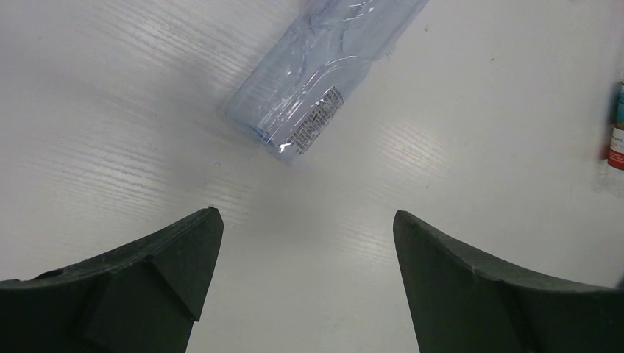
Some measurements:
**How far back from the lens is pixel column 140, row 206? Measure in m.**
It's roughly 0.215 meters from the lens.

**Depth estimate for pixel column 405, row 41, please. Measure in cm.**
Its depth is about 24.7 centimeters.

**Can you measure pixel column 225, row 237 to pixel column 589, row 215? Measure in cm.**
roughly 44.5 centimeters

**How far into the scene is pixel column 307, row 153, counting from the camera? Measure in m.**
Pixel column 307, row 153 sits about 0.246 meters away.

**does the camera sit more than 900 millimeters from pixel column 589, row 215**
Nope

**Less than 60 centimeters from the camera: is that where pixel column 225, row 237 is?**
Yep

